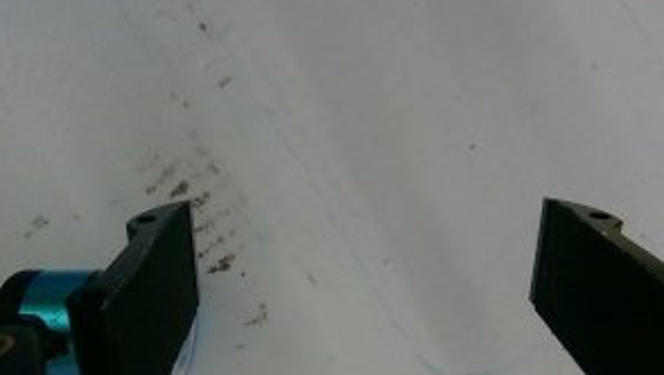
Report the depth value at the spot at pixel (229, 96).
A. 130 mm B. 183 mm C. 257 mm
C

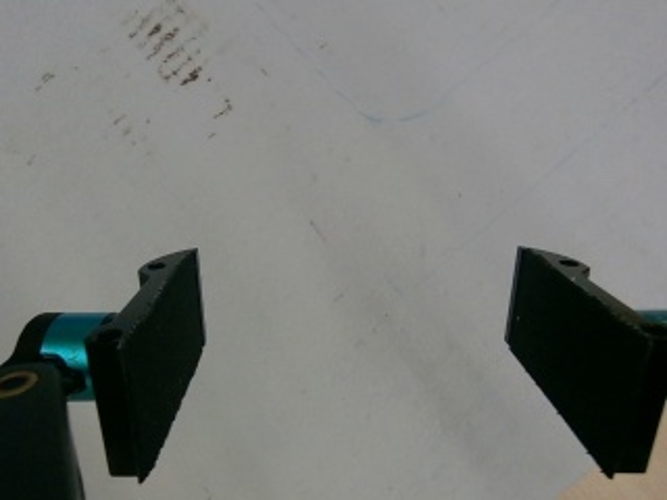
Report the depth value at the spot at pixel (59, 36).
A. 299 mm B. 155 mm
A

